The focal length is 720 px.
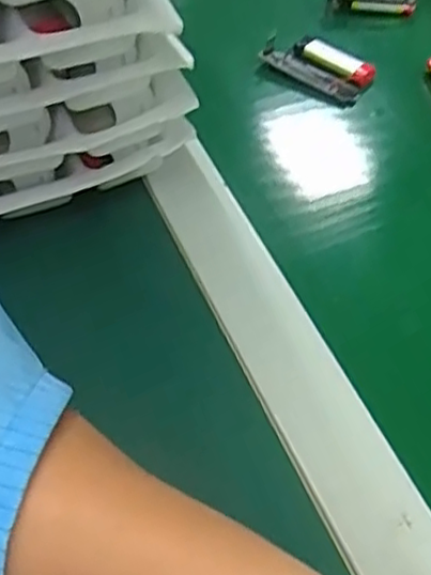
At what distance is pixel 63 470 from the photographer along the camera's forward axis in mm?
202

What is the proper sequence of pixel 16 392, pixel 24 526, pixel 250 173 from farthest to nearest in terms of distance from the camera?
pixel 250 173, pixel 16 392, pixel 24 526

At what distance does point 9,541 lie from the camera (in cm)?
19.1

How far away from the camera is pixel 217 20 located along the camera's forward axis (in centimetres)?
81.3

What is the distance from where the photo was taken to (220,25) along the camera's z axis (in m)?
0.821

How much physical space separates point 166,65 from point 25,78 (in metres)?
0.059

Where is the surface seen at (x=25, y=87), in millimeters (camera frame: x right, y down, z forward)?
(-80, -84, 309)

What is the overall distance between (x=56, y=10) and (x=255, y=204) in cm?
47.8

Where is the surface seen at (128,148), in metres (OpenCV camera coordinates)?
(-0.043, -0.068, 0.361)

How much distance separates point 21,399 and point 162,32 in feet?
0.526

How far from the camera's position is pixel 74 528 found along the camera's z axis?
7.56 inches

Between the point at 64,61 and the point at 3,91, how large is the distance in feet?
0.097

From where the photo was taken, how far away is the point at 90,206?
0.389m

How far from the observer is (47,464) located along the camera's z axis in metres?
0.202

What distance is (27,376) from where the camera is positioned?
228mm

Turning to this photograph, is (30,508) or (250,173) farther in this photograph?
(250,173)

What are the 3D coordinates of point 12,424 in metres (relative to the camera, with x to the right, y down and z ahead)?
(-0.059, 0.040, 0.208)

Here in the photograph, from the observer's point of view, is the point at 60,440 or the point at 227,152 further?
the point at 227,152

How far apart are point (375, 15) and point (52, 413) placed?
0.439 metres

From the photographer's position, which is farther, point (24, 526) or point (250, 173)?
point (250, 173)

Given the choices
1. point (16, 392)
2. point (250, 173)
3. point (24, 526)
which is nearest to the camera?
point (24, 526)

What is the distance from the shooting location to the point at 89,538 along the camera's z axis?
19.1cm
